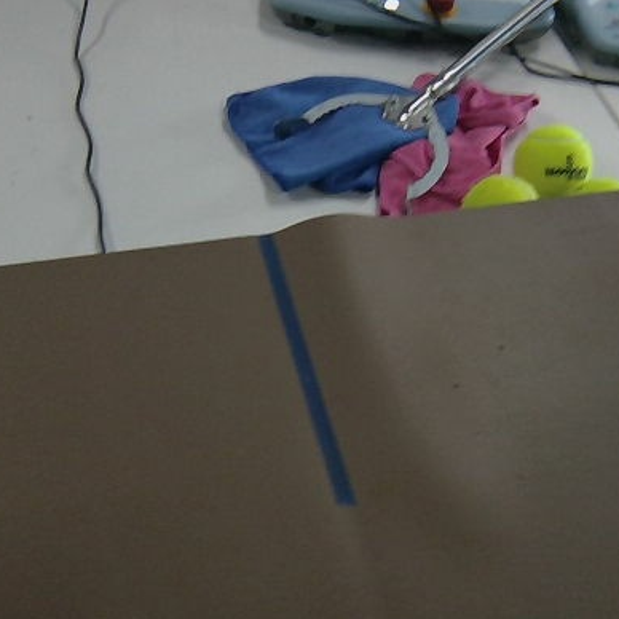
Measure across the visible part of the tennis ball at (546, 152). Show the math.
True span ~ 5.8 cm
Edges: (528, 134), (578, 184)
Apparent span = sqrt((578 - 528)**2 + (184 - 134)**2) = 71 px
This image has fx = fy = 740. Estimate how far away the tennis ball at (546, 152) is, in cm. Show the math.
Distance = focal length * true span / apparent span = 740 * 5.8 / 71 = 60.5 cm
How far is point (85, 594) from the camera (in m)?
0.345
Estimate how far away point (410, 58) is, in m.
0.719
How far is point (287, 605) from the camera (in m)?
0.350
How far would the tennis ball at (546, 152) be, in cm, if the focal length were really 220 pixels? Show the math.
Distance = focal length * true span / apparent span = 220 * 5.8 / 71 = 18.0 cm
